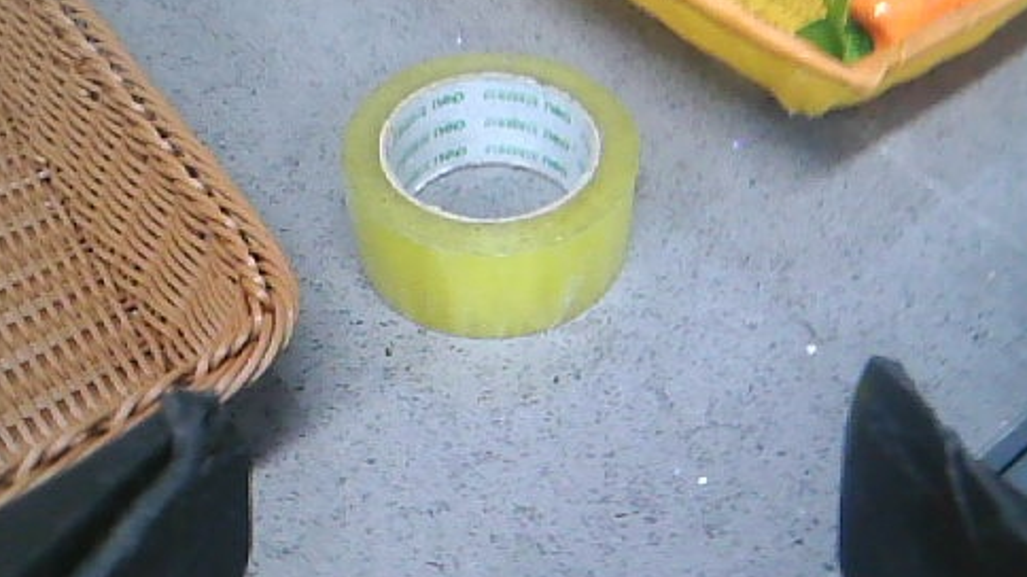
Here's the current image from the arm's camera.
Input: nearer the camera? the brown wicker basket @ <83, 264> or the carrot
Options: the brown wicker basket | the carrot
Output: the brown wicker basket
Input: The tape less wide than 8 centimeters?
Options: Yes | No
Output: No
